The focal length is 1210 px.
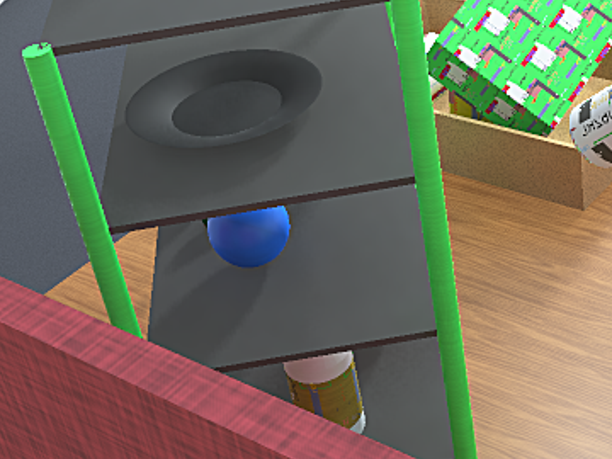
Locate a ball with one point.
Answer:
(250, 237)

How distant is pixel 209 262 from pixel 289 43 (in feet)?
0.65

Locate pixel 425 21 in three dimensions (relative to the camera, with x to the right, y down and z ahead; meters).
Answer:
(0.158, -0.275, 1.589)

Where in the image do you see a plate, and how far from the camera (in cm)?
[223, 99], 95.9 cm

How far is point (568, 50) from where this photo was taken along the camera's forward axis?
4.168 feet

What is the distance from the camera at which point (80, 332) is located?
477 millimetres

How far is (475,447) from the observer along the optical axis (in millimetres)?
969

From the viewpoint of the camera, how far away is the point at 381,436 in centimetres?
101.9

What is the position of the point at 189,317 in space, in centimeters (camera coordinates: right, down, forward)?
(-9.1, 6.9, 97.1)

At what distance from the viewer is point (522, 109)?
4.062 feet

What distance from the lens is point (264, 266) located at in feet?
3.31

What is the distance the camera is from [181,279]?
1014 mm

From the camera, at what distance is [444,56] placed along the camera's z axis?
125.0 cm

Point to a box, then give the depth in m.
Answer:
(531, 34), 1.267 m

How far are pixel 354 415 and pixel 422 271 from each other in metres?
0.14
